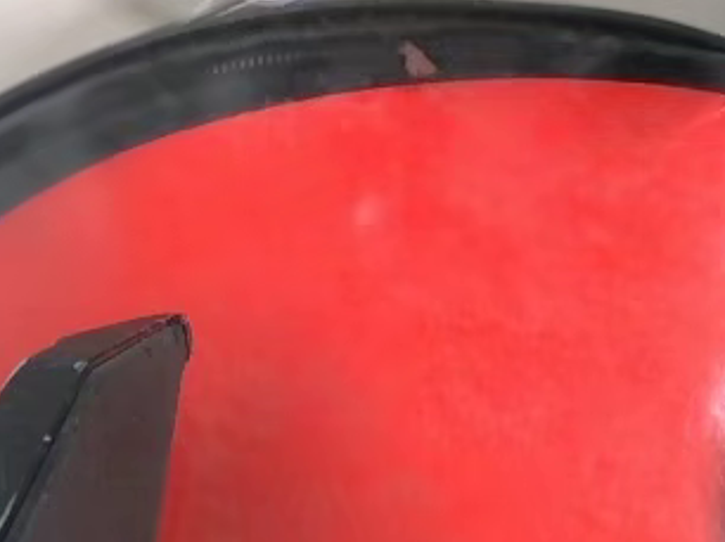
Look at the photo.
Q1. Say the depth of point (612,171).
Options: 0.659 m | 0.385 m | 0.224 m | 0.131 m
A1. 0.131 m

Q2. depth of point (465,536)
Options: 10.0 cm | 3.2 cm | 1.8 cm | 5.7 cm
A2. 10.0 cm

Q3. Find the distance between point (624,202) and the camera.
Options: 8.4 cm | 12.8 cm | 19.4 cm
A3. 12.8 cm

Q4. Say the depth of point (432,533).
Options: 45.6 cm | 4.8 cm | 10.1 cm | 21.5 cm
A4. 10.1 cm

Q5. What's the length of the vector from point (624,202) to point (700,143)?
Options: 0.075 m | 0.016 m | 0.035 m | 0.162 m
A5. 0.016 m

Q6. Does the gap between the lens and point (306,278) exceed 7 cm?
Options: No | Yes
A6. Yes

